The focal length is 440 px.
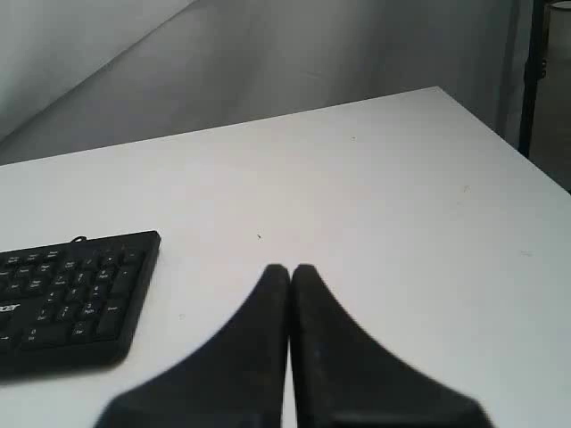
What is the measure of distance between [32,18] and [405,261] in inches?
28.22

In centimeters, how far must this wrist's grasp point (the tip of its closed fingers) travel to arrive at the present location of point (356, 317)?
22.3

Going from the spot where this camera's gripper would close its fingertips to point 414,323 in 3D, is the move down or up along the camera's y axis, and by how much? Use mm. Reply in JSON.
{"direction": "down", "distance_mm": 58}

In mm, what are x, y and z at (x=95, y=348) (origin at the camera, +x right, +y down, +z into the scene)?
(-134, 108, 314)

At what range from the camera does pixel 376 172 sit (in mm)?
494

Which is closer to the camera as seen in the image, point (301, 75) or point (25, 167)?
point (25, 167)

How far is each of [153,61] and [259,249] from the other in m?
0.502

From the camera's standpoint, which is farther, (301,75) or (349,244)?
(301,75)

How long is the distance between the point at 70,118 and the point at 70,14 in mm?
179

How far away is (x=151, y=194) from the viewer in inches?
20.49

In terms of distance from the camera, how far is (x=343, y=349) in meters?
0.073

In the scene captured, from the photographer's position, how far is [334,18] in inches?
29.33

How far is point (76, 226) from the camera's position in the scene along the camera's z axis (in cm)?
48.4

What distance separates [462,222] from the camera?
404 mm

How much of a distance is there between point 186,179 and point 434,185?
0.948ft

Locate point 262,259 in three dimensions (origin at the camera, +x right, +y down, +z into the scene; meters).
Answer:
(-0.020, 0.057, 0.398)

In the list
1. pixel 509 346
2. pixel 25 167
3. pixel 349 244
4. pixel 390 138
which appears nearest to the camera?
pixel 509 346

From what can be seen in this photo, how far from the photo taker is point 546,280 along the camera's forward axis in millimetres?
335

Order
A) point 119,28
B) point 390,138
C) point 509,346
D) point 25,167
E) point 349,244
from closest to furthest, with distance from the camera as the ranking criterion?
1. point 509,346
2. point 349,244
3. point 390,138
4. point 25,167
5. point 119,28

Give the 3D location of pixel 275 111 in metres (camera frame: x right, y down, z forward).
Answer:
(-0.018, -0.158, 0.824)

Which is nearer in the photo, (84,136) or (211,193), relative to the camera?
(211,193)

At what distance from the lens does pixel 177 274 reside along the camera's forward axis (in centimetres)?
39.6

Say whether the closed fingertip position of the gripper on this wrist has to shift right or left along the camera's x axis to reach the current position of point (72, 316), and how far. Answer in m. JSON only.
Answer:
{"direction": "left", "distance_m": 0.161}

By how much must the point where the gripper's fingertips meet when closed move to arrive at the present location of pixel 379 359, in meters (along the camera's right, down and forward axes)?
(0.013, -0.008, -0.050)

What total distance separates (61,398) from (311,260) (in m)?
0.212

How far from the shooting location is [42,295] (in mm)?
359

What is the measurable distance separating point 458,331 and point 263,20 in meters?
0.603
